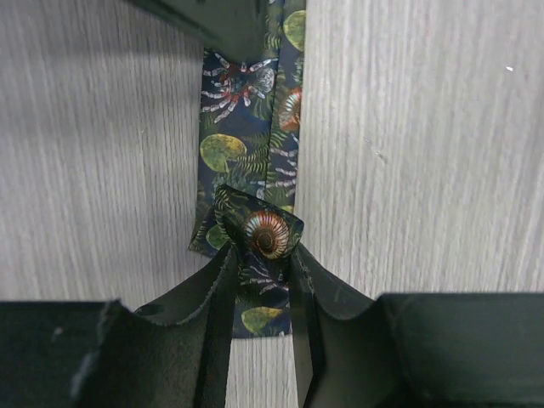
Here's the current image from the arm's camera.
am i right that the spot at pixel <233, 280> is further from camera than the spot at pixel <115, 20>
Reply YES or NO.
NO

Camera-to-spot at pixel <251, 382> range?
The depth is 199 mm.

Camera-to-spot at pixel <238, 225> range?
It's about 132 mm away.

